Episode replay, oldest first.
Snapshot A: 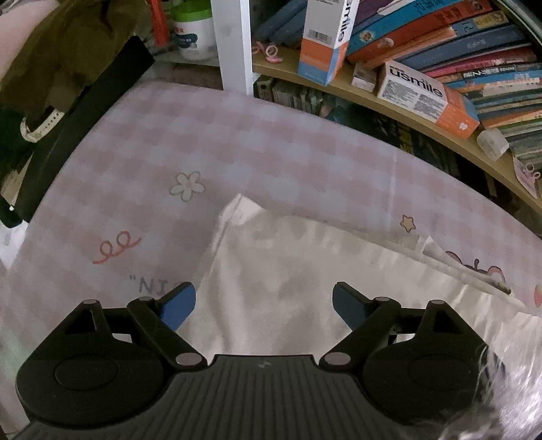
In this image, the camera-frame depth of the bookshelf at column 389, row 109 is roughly 26.3 cm.
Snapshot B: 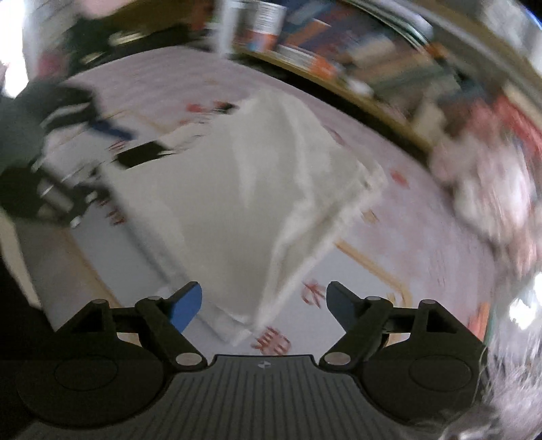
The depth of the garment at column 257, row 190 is 27.9 cm.
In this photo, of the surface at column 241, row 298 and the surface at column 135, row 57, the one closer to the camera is the surface at column 241, row 298.
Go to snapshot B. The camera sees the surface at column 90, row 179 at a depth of 24.7 cm.
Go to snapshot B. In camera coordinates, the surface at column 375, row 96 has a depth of 49.5 cm.
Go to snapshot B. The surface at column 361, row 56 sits 46.3 cm from the camera.
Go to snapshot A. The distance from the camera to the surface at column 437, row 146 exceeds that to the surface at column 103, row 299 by 14.9 cm.
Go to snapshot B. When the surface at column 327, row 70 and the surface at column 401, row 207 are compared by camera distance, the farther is the surface at column 327, row 70.
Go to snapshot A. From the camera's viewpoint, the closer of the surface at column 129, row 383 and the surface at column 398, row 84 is the surface at column 129, row 383.
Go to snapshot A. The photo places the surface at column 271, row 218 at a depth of 24.1 cm.
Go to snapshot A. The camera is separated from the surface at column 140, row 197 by 25.6 cm.
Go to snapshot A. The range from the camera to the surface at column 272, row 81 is 36.5 cm.
